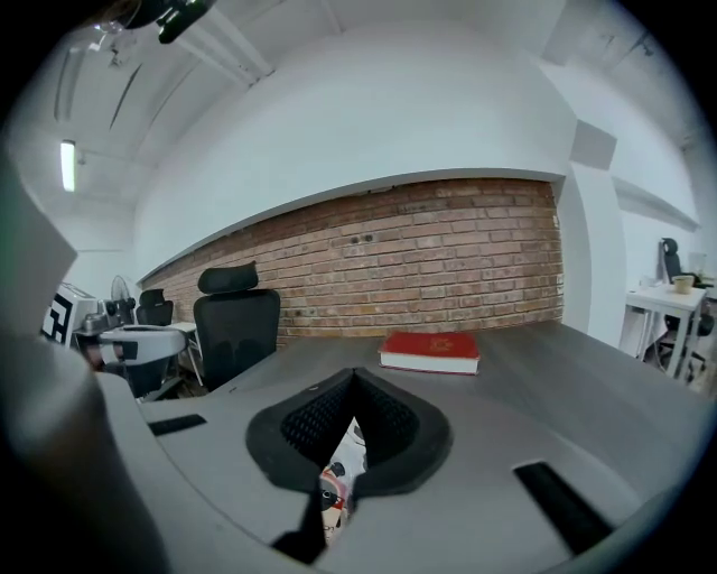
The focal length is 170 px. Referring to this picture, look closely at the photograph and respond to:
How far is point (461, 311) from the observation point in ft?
2.401

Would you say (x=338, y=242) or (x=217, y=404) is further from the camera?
(x=338, y=242)

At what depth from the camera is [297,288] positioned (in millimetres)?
950

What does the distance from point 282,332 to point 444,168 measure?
1.225m

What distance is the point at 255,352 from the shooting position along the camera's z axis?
2.481 ft

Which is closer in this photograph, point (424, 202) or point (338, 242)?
point (424, 202)

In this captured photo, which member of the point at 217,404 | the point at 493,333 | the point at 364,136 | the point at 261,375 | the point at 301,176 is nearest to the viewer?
the point at 217,404

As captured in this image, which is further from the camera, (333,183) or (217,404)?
(333,183)

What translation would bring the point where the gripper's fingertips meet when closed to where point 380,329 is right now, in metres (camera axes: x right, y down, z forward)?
(0.126, 0.174, 0.737)

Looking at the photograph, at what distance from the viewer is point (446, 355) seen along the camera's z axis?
0.398 meters

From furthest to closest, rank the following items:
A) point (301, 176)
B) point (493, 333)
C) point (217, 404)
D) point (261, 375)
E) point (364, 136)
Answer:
point (301, 176), point (364, 136), point (493, 333), point (261, 375), point (217, 404)

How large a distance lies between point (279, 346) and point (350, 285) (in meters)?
0.653

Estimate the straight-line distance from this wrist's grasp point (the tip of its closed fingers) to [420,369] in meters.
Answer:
0.412

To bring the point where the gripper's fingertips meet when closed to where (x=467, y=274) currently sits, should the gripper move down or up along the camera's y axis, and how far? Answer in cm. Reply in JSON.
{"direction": "up", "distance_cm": 10.3}

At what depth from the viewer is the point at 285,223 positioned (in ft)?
3.073

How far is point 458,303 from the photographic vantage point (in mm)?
733

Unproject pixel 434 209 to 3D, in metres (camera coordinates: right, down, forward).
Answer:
(0.366, -0.360, 0.724)

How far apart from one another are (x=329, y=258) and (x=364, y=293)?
260mm

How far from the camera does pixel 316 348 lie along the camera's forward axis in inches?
26.29

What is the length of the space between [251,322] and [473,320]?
43.61 inches

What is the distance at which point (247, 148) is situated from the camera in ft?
2.677

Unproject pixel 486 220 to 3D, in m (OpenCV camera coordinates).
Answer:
(0.618, -0.307, 0.662)

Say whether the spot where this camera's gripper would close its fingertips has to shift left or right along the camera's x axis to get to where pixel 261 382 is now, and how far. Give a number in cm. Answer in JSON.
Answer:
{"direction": "left", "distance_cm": 28.1}

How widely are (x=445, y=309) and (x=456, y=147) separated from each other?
29.04 inches

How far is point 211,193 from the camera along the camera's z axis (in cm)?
93.3

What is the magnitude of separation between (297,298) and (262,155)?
90.0 cm

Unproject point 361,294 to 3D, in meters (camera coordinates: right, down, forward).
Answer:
(0.021, 0.049, 0.854)
